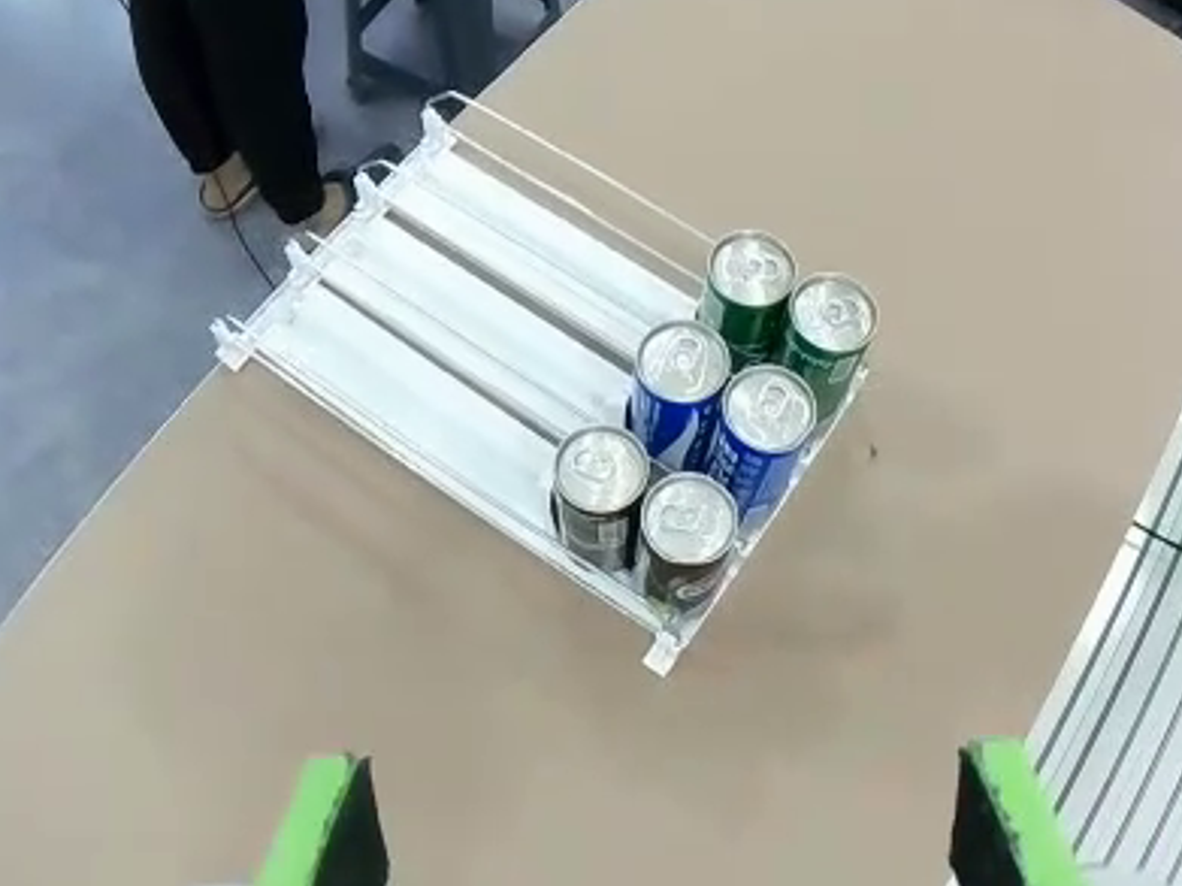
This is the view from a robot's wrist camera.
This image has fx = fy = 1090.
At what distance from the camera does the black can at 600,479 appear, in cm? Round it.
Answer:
Approx. 58 cm.
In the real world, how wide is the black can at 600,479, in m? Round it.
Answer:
Approx. 0.04 m.
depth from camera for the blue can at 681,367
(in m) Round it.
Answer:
Approx. 0.59 m.
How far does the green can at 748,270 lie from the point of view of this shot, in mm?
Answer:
Approx. 616 mm.
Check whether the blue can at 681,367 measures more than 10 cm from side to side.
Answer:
No.
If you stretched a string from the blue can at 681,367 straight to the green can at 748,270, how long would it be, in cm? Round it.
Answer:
Approx. 7 cm.
